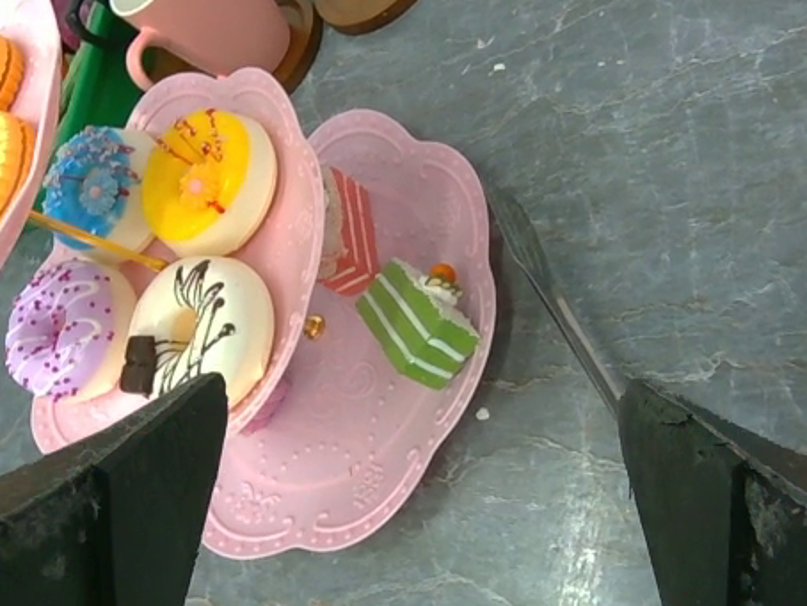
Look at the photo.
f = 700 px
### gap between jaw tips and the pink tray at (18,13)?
0.216 meters

